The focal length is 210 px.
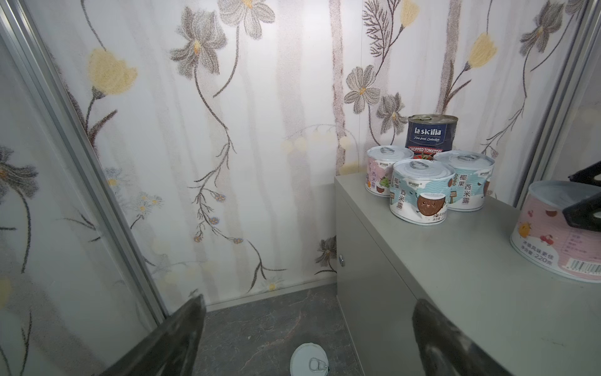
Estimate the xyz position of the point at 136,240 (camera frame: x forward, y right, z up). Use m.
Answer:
(0.513, -0.421, -0.126)

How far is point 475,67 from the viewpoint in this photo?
547mm

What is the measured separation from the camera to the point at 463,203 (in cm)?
29.8

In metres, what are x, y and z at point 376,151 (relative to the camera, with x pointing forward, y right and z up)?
(0.366, 0.120, 0.056)

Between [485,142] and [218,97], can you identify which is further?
[485,142]

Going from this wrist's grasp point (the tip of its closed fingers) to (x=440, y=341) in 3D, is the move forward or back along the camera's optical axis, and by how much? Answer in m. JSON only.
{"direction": "back", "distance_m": 0.021}

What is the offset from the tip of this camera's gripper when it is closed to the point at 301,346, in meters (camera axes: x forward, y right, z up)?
(0.337, -0.012, -0.258)

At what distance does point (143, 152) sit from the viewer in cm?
45.1

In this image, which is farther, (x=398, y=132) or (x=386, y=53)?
(x=398, y=132)

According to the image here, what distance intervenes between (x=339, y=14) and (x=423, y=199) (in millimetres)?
405

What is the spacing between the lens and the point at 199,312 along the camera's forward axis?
0.09 meters

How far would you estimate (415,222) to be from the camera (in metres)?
0.28

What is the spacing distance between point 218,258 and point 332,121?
1.521ft

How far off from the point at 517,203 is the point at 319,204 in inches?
28.71

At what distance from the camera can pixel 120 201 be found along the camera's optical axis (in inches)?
18.63

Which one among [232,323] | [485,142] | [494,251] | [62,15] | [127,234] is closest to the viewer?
[494,251]

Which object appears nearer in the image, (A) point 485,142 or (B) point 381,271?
(B) point 381,271

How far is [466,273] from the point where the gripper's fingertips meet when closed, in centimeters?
19.7

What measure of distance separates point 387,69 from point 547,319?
498 millimetres

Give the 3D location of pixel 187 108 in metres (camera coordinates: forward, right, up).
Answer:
(0.441, -0.255, 0.152)

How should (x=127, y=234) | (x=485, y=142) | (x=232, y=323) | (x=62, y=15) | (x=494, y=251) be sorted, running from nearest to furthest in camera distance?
(x=494, y=251)
(x=62, y=15)
(x=127, y=234)
(x=232, y=323)
(x=485, y=142)

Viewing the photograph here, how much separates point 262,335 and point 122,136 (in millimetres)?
524

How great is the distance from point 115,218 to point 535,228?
705 millimetres

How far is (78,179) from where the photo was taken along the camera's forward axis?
40.7 cm

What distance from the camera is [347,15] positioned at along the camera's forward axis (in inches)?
17.64

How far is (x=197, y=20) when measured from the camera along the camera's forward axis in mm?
395

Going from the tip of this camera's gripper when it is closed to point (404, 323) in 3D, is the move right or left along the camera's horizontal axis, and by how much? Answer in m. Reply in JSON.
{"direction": "right", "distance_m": 0.111}
